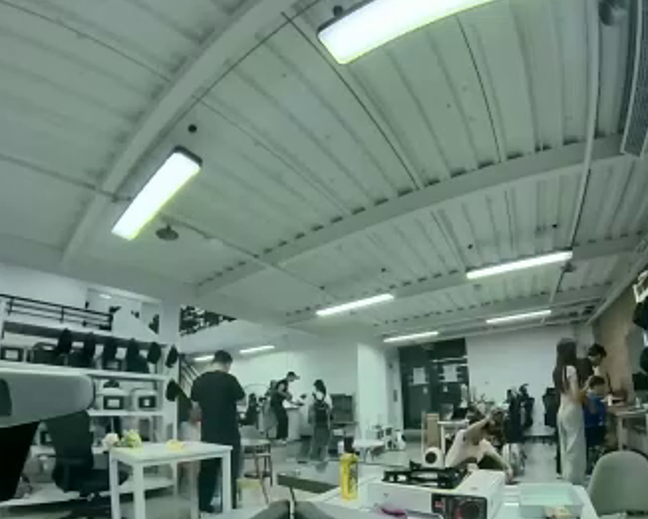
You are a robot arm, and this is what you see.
- the spot at pixel (390,486) range from camera (m): 0.66
- the stove at (456,508) camera distance (m): 0.53
- sensor-to-spot at pixel (54,211) distance (m): 2.42
- distance from camera to the spot at pixel (22,434) (m): 0.11
- estimated 3D distance, the spot at pixel (390,486) to the spot at pixel (537,231) (m): 3.81
- range to the spot at pixel (537,231) (m): 3.43
- the spot at pixel (293,181) distance from viewpoint (m): 2.73
